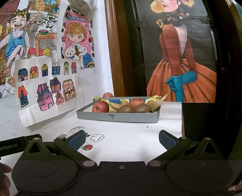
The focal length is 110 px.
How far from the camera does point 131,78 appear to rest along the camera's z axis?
2.809ft

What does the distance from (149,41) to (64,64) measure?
0.65m

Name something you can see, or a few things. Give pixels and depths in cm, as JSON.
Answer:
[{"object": "grey tray", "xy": [96, 116], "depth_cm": 44.4}, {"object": "red apple", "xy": [100, 106], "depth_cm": 44.2}, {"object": "orange dress", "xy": [181, 60], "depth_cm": 72.4}]

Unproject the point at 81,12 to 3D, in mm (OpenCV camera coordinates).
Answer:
(-255, -573, 501)

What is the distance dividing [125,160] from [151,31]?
89.8 cm

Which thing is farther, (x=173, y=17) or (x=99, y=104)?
(x=173, y=17)

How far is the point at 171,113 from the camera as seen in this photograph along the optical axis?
445mm

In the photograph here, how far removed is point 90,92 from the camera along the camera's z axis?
670 millimetres

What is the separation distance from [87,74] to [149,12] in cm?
72.3

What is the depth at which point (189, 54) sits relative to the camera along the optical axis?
0.69 m

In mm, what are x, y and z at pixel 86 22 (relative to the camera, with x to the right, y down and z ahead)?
(-227, -517, 557)

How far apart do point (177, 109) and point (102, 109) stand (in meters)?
0.33

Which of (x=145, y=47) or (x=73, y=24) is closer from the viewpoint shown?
(x=73, y=24)

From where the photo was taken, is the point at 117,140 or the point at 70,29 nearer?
the point at 117,140

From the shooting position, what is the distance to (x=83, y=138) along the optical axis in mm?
119

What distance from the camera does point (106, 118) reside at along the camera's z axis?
431 mm

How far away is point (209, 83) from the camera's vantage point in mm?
682

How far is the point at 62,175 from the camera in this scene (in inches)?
1.61
